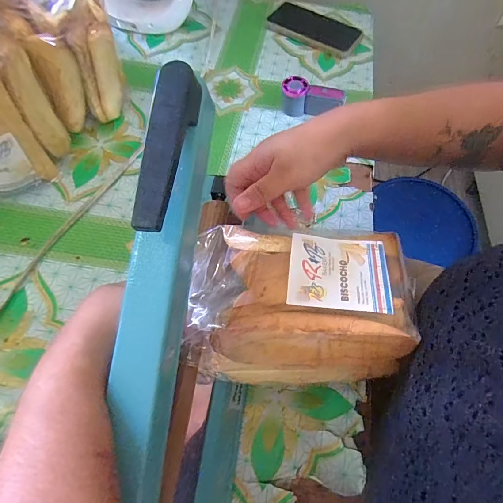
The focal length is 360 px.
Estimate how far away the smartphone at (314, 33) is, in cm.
63.2
